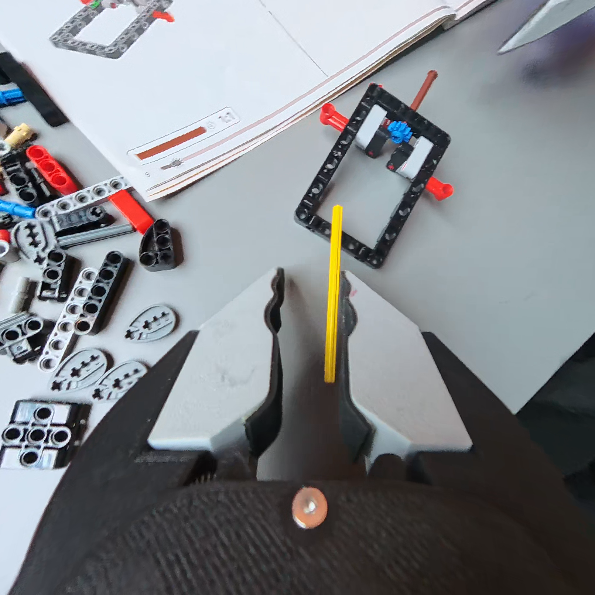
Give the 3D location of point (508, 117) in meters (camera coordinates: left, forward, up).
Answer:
(-0.161, 0.218, 0.136)

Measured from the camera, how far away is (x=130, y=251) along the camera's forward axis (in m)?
0.149

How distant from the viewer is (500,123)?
215mm

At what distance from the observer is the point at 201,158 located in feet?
0.534

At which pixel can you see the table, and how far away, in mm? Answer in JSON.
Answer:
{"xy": [515, 195], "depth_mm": 204}

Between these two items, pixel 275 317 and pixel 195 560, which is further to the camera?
pixel 275 317

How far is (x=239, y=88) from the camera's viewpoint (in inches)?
6.99

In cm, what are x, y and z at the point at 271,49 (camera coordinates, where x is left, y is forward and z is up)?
(1.5, 18.6, 15.3)

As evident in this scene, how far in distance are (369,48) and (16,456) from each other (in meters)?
0.283

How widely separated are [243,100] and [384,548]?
207 mm

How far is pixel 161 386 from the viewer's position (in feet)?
0.255

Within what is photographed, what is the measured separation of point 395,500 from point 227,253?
13.4 cm

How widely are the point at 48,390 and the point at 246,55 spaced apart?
0.674 feet

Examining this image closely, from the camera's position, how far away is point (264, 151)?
0.571ft

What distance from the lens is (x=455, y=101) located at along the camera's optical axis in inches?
8.29

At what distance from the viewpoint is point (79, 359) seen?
0.132m

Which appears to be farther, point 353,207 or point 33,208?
point 353,207

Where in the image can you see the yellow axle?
(332, 291)

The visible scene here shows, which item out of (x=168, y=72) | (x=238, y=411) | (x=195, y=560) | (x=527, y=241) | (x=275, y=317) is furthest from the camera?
(x=527, y=241)
